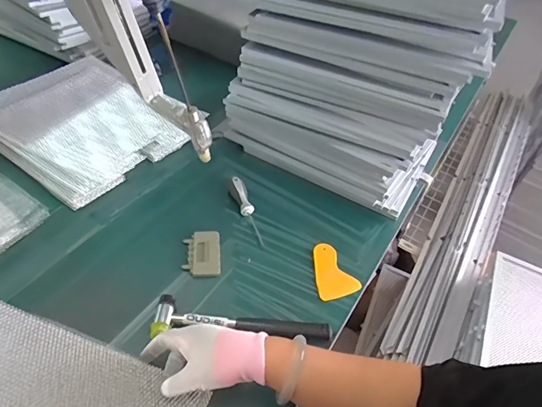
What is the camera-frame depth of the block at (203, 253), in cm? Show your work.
Opposite edges: (201, 231), (201, 276)
Physical span across the line of sight ≈ 7.4 cm
Span in the image = 276 - 231 = 45 px
Focal length ≈ 400 px
Depth = focal length × physical span / span in the image = 400 × 7.4 / 45 = 65.8 cm
